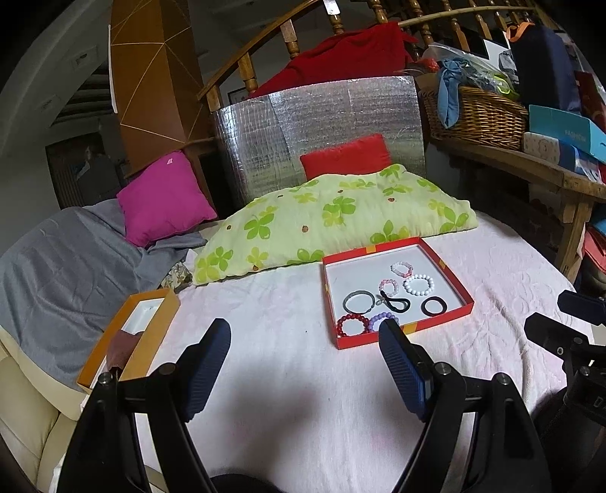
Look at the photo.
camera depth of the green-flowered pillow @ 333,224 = 607 mm.
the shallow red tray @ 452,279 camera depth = 410 mm.
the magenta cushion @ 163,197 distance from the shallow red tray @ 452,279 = 972 mm.
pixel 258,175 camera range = 1123 mm.
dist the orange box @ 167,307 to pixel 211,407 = 332 mm.
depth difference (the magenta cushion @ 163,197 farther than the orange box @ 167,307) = 232 mm.
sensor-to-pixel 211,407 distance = 314 mm.
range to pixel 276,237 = 622 mm.
